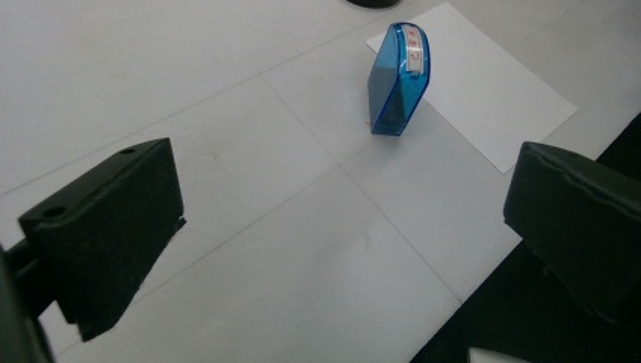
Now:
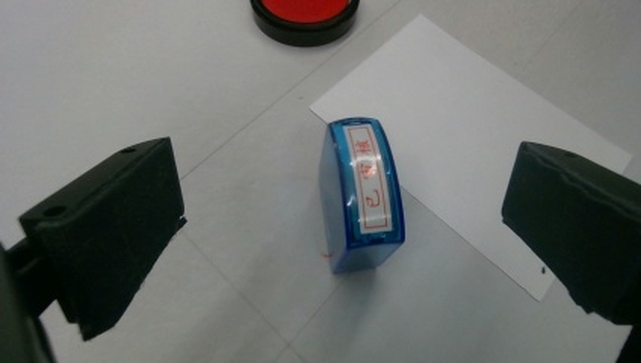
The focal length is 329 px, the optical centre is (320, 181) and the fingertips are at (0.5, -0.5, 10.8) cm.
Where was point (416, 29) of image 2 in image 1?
[443, 10]
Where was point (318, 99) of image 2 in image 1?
[372, 37]
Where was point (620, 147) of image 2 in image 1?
[572, 103]
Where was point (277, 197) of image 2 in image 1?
[339, 86]
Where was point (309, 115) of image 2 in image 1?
[364, 47]
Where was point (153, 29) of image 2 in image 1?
out of view
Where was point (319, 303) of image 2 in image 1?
[361, 147]
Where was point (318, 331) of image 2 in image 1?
[359, 161]
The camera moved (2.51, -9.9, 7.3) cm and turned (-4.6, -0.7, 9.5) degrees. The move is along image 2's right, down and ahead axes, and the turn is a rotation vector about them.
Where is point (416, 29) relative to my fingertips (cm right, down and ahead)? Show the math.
Same point in image 1: (443, 10)
Lens distortion: small
With the camera's turn undone = (443, 10) rotated by (4.6, 0.7, -9.5) degrees = (420, -46)
Shift in y = -46 - 29 = -75 px
Pixels from centre = -46 - 181 = -227 px
Depth = (focal length * move down - pixels from centre * move ahead) / shift = (329 * (-9.9) - (-227) * 7.3) / (-75) = (-3257.1 - (-1657.1)) / (-75) = -1600 / (-75) = 21.3 cm
Right of the camera = (x - centre x) * depth / focal length = (416 - 320) * 21.3 / 329 = 6.2 cm
Down from the camera = (y - centre y) * depth / focal length = (29 - 181) * 21.3 / 329 = -9.8 cm
From the fingertips = (right, down, depth) - fingertips = (6.2, -9.8, 21.3) - (0.5, -0.5, 10.8) = (5.7, -9.3, 10.5) cm
If I closed now, would that point be between the fingertips? no
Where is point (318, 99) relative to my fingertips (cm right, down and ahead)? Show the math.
Same point in image 1: (372, 37)
Lens distortion: small
With the camera's turn undone = (372, 37) rotated by (4.6, 0.7, -9.5) degrees = (351, -3)
Shift in y = -3 - 99 = -102 px
Pixels from centre = -3 - 181 = -184 px
Depth = (focal length * move down - pixels from centre * move ahead) / shift = (329 * (-9.9) - (-184) * 7.3) / (-102) = (-3257.1 - (-1343.2)) / (-102) = -1913.9 / (-102) = 18.8 cm
Right of the camera = (x - centre x) * depth / focal length = (318 - 320) * 18.8 / 329 = -0.1 cm
Down from the camera = (y - centre y) * depth / focal length = (99 - 181) * 18.8 / 329 = -4.7 cm
From the fingertips = (right, down, depth) - fingertips = (-0.1, -4.7, 18.8) - (0.5, -0.5, 10.8) = (-0.6, -4.2, 8.0) cm
If I closed now, would that point be between the fingertips? no
